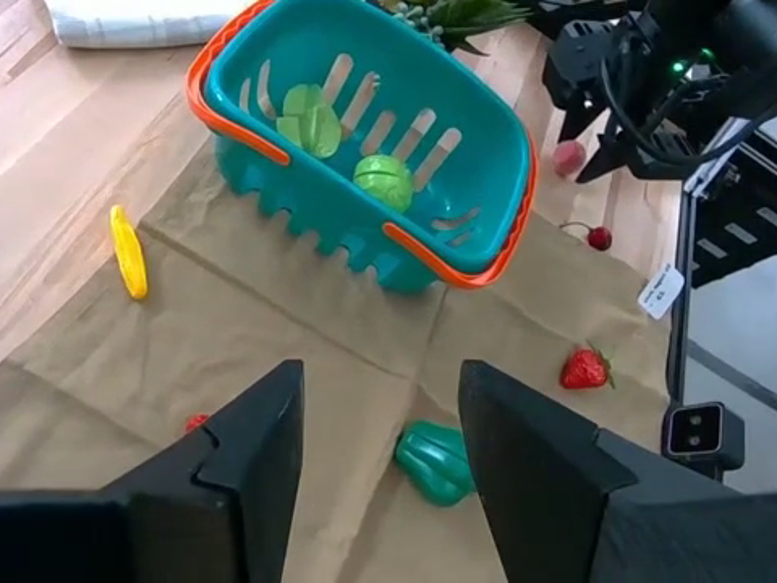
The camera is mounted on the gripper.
**Question:** From the camera's view, which side of the green toy pepper near 431,460 faces away from the red toy strawberry near 586,370, right or left, so a sideways reach there won't hit the red toy strawberry near 586,370?
**Answer:** left

**Question:** If the robot clears objects from right to left in the image, which does it pick first, the red toy strawberry near 586,370 or the green toy pepper near 431,460?
**Answer:** the red toy strawberry

**Question:** After a quarter turn clockwise of the image, which of the green toy pepper near 431,460 or the red toy strawberry near 586,370 lies closer to the right edge?
**Answer:** the red toy strawberry

